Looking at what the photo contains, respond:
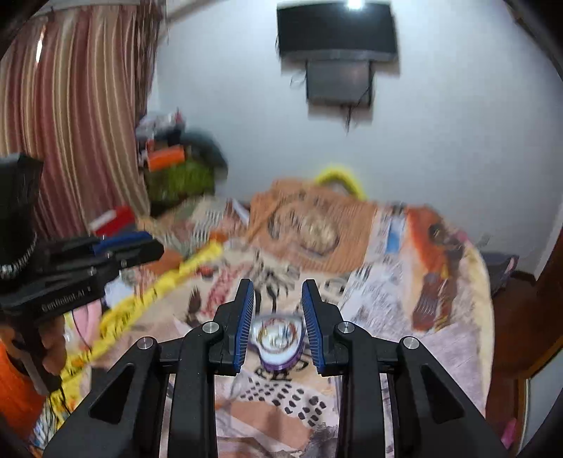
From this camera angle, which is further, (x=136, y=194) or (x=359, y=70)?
(x=136, y=194)

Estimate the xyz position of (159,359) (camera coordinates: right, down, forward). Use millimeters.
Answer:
(-42, 46, 61)

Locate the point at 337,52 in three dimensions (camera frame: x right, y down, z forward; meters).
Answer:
(0.369, -1.045, 0.898)

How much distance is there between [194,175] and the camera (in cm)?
159.3

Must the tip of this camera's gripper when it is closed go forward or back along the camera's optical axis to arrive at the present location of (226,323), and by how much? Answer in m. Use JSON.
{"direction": "back", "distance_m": 0.045}

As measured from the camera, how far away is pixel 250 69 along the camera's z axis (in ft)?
4.024

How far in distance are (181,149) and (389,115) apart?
1.396 metres

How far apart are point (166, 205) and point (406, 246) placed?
1685 mm

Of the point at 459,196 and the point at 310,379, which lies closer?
the point at 310,379

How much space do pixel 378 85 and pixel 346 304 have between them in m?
1.264

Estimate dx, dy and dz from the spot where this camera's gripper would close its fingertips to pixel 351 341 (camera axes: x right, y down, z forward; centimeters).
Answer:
(2.7, 0.4, -5.9)

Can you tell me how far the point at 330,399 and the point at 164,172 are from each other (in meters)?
1.634

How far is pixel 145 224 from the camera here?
3.140ft

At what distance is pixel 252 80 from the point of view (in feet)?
4.167

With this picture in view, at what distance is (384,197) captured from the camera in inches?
51.53

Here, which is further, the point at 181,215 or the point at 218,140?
the point at 218,140

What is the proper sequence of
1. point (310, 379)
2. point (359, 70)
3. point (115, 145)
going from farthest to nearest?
point (115, 145) > point (359, 70) > point (310, 379)

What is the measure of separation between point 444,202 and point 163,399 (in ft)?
5.232

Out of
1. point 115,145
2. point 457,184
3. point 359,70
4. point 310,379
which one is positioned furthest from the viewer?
point 115,145

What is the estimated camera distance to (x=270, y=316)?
34.7cm

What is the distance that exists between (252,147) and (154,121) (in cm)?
93.4

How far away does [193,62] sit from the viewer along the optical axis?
1336 mm

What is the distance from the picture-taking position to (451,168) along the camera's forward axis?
98.4 cm

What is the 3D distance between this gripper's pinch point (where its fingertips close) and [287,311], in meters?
0.268

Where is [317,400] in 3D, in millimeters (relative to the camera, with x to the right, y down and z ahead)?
(55, 211, 212)

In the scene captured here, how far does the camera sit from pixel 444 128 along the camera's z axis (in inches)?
35.07

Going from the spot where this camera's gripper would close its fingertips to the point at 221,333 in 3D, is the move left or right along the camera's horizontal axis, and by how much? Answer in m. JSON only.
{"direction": "left", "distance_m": 0.021}
